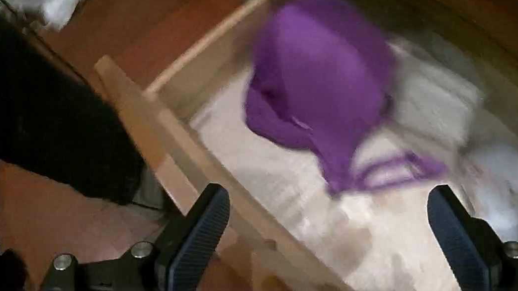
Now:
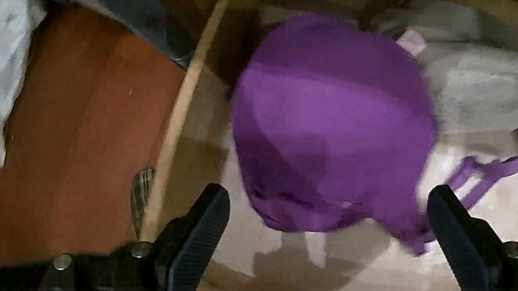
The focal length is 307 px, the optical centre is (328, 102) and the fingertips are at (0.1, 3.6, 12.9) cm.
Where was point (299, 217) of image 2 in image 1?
[267, 116]
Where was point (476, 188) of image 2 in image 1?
[405, 178]
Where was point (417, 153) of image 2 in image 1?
[368, 118]
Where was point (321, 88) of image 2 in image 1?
[330, 37]
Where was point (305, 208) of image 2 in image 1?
[275, 112]
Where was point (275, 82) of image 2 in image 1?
[303, 20]
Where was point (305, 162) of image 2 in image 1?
[290, 74]
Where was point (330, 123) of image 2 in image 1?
[318, 58]
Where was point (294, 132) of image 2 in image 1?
[294, 51]
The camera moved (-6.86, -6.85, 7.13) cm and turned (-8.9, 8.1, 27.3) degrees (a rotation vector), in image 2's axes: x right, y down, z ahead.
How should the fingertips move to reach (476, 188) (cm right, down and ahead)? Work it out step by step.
Match in image 1: (405, 178)
Lens distortion: too large to triangulate
Depth by eye ≈ 20.9 cm
Right of the camera ≈ 11.4 cm
Down from the camera ≈ 6.6 cm
Offset = (right, down, depth) − fingertips = (11.4, 6.6, 20.9) − (0.1, 3.6, 12.9) = (11.3, 3.0, 8.0) cm
Is that point where the fingertips would close? no
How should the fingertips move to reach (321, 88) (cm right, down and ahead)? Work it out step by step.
Match in image 1: (330, 37)
Lens distortion: small
With the camera's turn undone = (330, 37) rotated by (8.9, -8.1, -27.3) degrees = (243, 3)
Parallax in y = 3 − 88 = -85 px
Pixels from centre = 3 − 102 = -99 px
Depth = (focal length × move down − pixels from centre × move ahead) ÷ parallax = (307 × (-6.85) − (-99) × 7.13) ÷ (-85) = (-2102.95 − (-705.87)) ÷ (-85) = -1397.08 ÷ (-85) = 16.4 cm
Right of the camera = (x − centre x) × depth ÷ focal length = (321 − 328) × 16.4 ÷ 307 = -0.4 cm
Down from the camera = (y − centre y) × depth ÷ focal length = (88 − 102) × 16.4 ÷ 307 = -0.7 cm
Offset = (right, down, depth) − fingertips = (-0.4, -0.7, 16.4) − (0.1, 3.6, 12.9) = (-0.5, -4.3, 3.5) cm
Is that point where the fingertips would close? no
